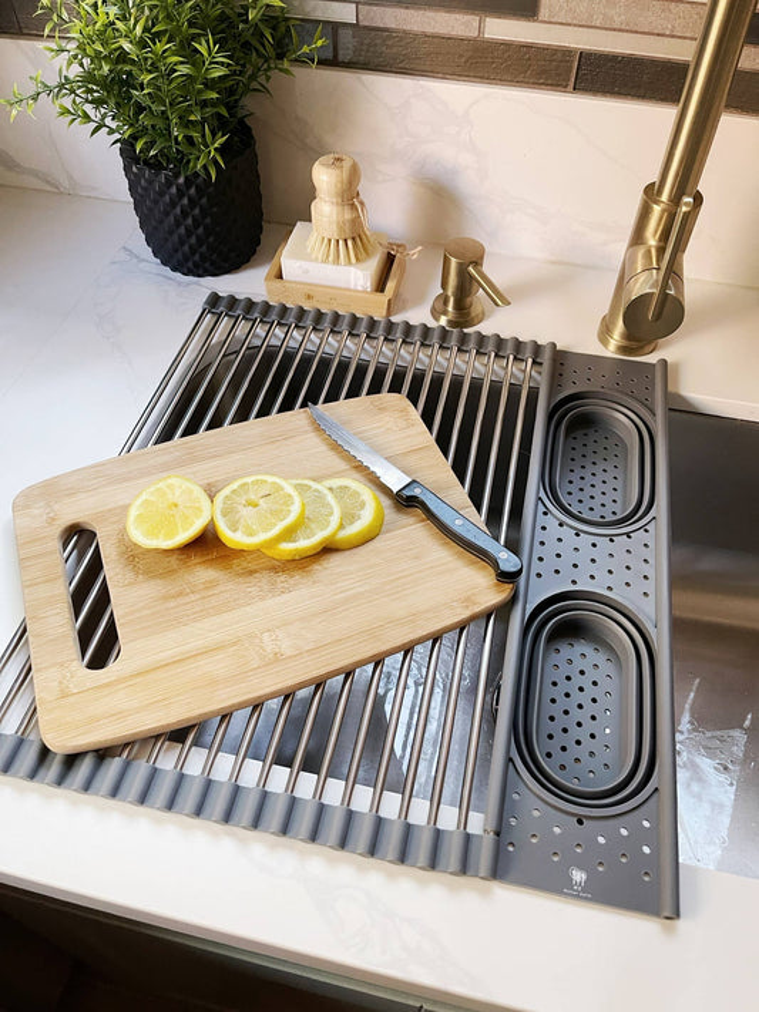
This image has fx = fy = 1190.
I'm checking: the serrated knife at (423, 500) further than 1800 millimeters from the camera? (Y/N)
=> N
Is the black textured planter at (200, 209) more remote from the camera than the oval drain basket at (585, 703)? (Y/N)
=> Y
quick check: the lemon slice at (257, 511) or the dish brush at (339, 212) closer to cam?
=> The lemon slice is nearer the lens.
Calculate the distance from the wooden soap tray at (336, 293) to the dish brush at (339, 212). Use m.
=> That's roughly 0.074 meters.
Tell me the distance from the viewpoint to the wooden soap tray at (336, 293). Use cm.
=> 99.7 centimeters.
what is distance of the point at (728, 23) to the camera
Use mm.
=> Estimated at 799 millimeters.
